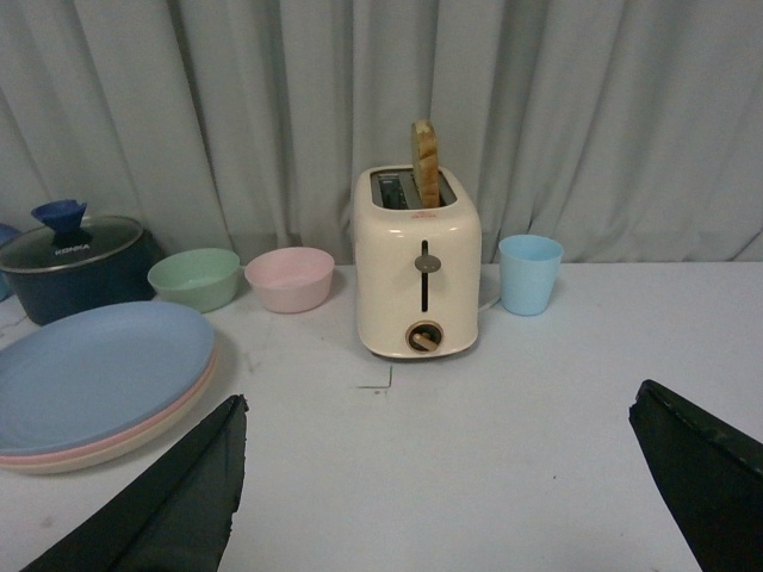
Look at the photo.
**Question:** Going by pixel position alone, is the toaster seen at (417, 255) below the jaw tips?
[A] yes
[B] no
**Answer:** B

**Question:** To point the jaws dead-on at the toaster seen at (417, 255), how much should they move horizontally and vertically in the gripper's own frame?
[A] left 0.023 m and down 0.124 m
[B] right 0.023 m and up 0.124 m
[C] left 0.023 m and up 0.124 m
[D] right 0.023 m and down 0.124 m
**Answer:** D

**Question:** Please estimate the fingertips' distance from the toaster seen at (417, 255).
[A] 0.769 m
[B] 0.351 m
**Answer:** B

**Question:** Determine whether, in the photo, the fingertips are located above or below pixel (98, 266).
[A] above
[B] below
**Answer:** B

